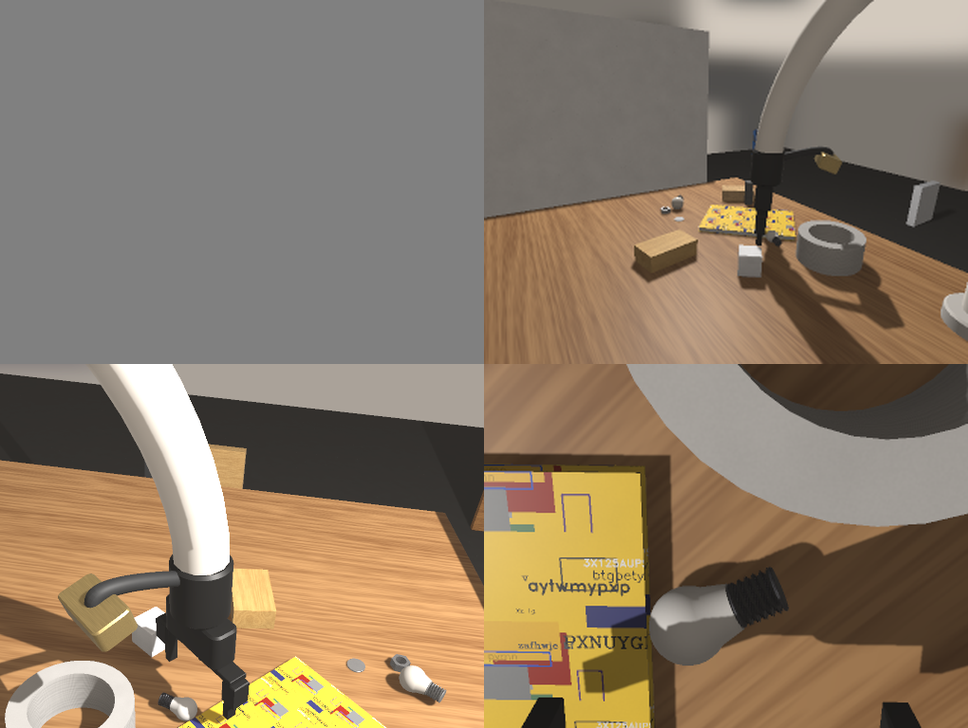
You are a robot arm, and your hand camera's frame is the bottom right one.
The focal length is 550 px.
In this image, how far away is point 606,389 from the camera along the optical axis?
14.9 cm

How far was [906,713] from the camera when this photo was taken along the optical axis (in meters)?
0.15

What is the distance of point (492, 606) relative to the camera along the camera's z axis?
0.528 feet

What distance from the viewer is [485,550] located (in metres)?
0.15

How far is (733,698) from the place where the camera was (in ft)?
0.60

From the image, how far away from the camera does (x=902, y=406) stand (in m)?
0.14

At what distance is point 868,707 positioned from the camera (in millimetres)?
183

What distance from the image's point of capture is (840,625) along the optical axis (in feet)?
0.57
